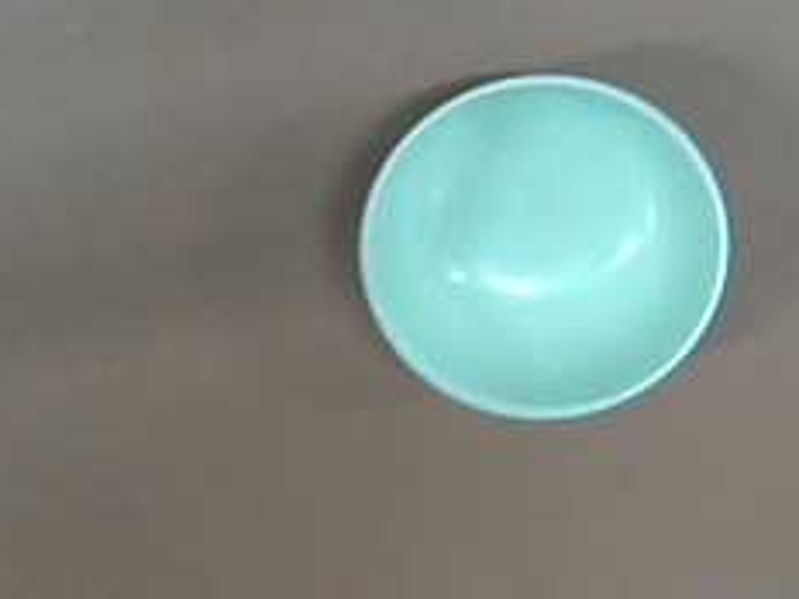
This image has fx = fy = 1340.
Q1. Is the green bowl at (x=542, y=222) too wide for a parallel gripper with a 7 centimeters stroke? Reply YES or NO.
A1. YES

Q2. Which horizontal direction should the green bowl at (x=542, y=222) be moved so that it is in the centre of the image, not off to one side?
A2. left

